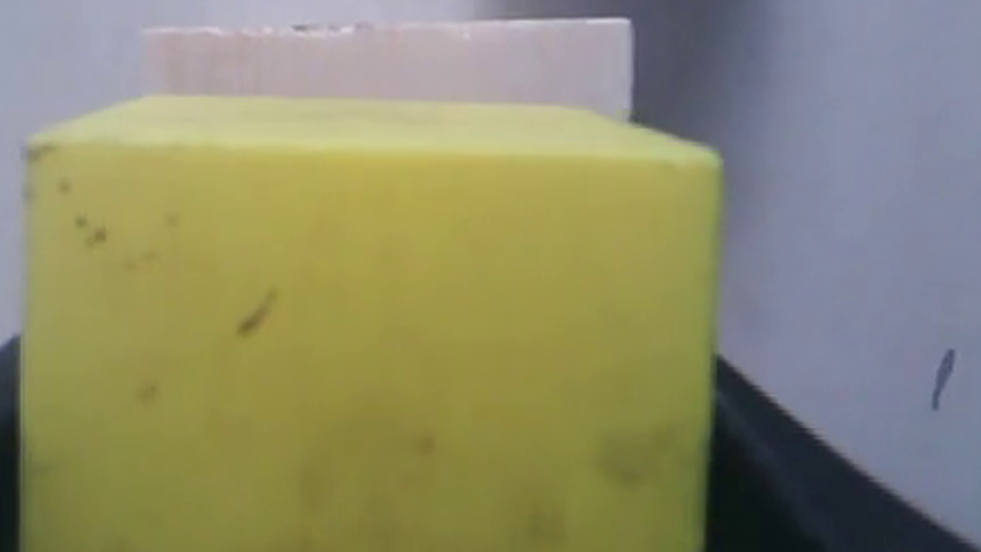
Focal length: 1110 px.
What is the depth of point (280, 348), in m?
0.087
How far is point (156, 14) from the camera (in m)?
0.258
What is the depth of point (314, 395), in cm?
8.7
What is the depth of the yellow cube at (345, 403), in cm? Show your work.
Physical span ≈ 5.5 cm
Edge pixels: (23, 403), (709, 403)
Apparent span = 709 - 23 = 686 px
Distance from the camera = focal length × physical span / apparent span = 1110 × 5.5 / 686 = 8.9 cm
